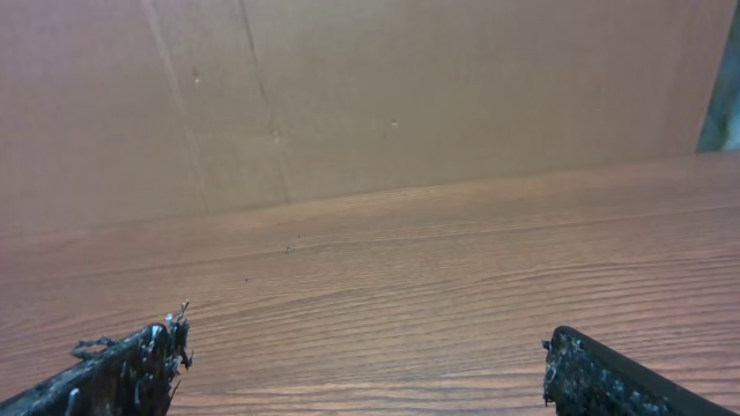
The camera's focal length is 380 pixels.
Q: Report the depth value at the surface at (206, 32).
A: The surface at (206, 32) sits 543 mm from the camera.
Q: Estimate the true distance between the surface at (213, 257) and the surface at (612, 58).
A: The direct distance between the surface at (213, 257) and the surface at (612, 58) works out to 633 mm.
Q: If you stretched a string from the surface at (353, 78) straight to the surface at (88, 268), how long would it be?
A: Straight-line distance, the surface at (353, 78) to the surface at (88, 268): 481 mm.
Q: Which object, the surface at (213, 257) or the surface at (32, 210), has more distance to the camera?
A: Between the surface at (213, 257) and the surface at (32, 210), the more distant from the lens is the surface at (32, 210).
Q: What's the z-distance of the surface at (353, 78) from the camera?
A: The surface at (353, 78) has a depth from the camera of 563 mm.
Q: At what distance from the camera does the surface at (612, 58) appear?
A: The photo places the surface at (612, 58) at a depth of 536 mm.
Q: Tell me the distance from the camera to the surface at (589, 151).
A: The depth of the surface at (589, 151) is 597 mm.
